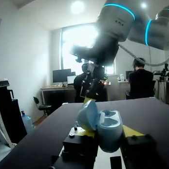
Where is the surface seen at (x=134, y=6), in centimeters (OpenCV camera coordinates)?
(11.2, -20.6, 18.7)

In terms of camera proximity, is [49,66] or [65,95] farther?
[49,66]

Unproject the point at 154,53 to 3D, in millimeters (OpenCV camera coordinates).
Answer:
(2030, -959, 2432)

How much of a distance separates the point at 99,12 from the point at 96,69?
2570 mm

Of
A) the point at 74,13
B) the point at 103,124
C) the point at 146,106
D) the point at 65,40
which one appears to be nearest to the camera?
the point at 103,124

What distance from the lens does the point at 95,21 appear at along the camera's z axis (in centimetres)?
252.3

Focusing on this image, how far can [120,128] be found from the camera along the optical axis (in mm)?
89

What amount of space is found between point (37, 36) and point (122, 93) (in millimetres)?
2650

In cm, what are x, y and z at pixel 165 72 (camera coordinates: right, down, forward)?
(161.0, -25.8, 157.8)

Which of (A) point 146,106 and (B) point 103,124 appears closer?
(B) point 103,124

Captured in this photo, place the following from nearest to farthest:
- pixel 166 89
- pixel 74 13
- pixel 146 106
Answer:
pixel 146 106 < pixel 166 89 < pixel 74 13

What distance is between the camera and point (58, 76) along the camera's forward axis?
8.760ft

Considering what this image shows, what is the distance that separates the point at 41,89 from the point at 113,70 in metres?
1.939

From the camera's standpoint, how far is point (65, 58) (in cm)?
299.8

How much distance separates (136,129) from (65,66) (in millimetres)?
2929

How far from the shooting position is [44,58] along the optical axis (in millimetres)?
2668

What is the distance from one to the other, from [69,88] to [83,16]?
1875 mm

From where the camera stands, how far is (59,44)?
2.909 m

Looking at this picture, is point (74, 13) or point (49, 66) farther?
point (49, 66)

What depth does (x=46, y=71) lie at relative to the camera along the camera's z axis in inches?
108.01

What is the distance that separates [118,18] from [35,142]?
0.434 meters

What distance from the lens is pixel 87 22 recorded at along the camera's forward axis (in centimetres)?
258.4

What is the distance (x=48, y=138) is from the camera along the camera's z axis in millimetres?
309
